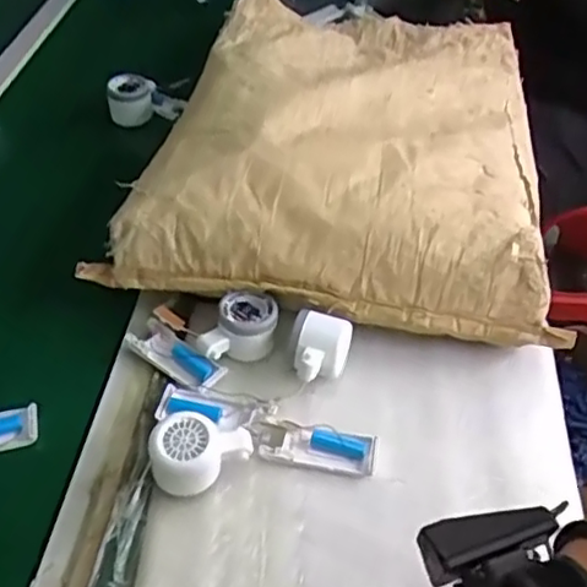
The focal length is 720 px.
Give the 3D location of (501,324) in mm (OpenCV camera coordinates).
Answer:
(207, 30, 701)

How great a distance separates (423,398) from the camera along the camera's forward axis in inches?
28.52

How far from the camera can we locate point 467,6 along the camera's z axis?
4.440 feet

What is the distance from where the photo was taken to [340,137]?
2.554 ft

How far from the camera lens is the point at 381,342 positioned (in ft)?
2.41

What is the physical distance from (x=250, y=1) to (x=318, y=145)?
17.89 inches

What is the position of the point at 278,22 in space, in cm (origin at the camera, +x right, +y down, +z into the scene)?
(-2.1, -39.6, 104.4)

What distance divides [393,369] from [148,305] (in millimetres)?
267

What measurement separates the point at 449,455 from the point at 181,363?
0.870ft

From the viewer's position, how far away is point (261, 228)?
698 mm

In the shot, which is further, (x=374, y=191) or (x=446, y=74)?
(x=446, y=74)

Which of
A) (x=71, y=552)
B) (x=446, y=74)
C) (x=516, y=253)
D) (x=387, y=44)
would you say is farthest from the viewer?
(x=387, y=44)

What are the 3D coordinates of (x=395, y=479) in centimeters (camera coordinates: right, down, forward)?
(9.0, 16.5, 63.0)

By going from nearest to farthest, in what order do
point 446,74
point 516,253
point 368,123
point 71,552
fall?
point 71,552, point 516,253, point 368,123, point 446,74

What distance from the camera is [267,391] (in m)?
0.69

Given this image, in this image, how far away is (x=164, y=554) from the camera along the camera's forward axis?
1.896 ft

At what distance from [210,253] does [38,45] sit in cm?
62.4

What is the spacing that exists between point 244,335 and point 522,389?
0.29 metres

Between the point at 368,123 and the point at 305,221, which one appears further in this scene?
the point at 368,123

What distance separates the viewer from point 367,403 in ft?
2.26

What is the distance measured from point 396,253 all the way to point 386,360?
116 millimetres

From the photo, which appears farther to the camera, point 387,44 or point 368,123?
point 387,44

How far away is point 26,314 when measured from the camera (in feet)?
2.44
